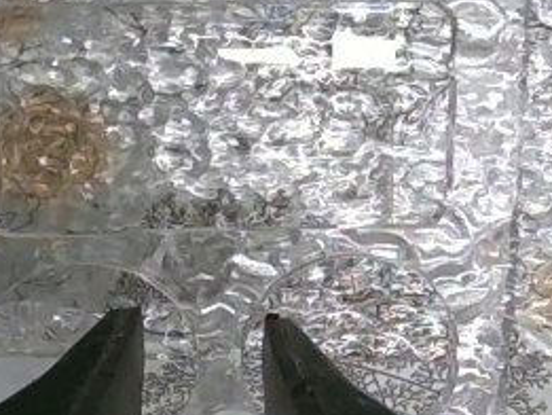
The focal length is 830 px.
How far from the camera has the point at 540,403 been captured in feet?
0.791

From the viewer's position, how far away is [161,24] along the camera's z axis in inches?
8.17

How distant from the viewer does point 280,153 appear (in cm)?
21.7

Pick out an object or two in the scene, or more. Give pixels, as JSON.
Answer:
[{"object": "tray", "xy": [248, 123]}]

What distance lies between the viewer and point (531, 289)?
0.772ft
